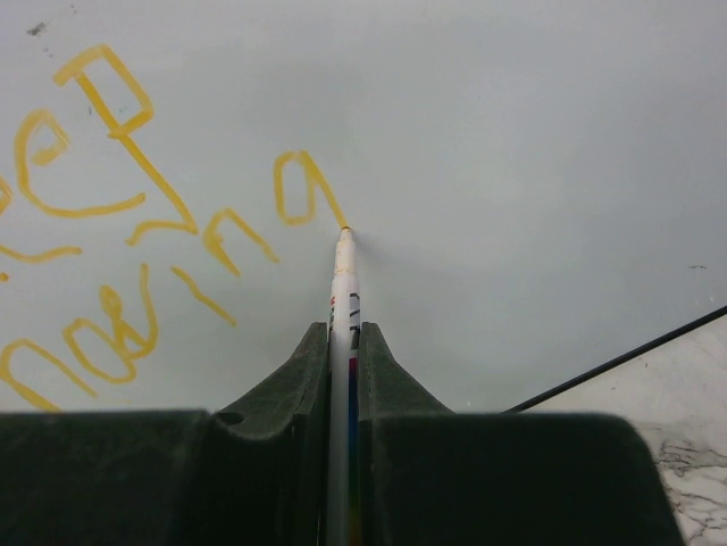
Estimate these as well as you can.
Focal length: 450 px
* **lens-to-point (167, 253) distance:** 17.2 centimetres
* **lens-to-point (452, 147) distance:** 16.6 centimetres
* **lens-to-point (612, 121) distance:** 16.9 centimetres
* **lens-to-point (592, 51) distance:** 15.5 centimetres
